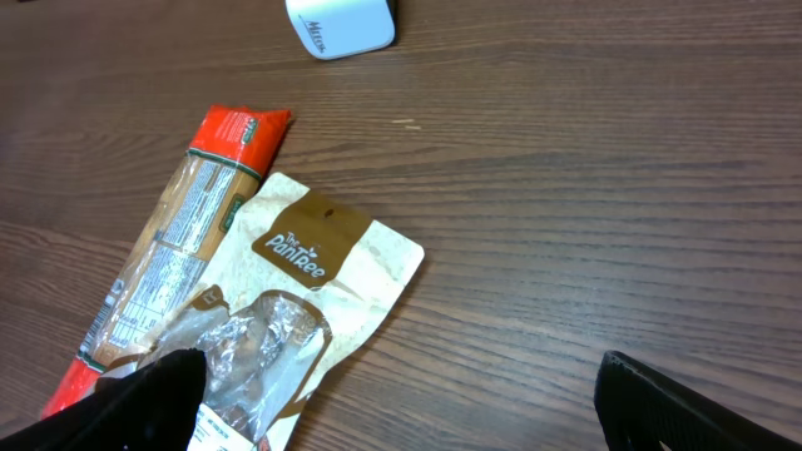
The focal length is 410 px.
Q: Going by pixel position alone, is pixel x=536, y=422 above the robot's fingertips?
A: no
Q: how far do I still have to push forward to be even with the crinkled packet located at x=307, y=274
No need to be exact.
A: 17 cm
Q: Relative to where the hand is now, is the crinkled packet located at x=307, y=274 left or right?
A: left
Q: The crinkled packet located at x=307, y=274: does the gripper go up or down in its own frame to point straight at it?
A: down
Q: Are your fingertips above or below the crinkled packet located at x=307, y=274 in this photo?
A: below
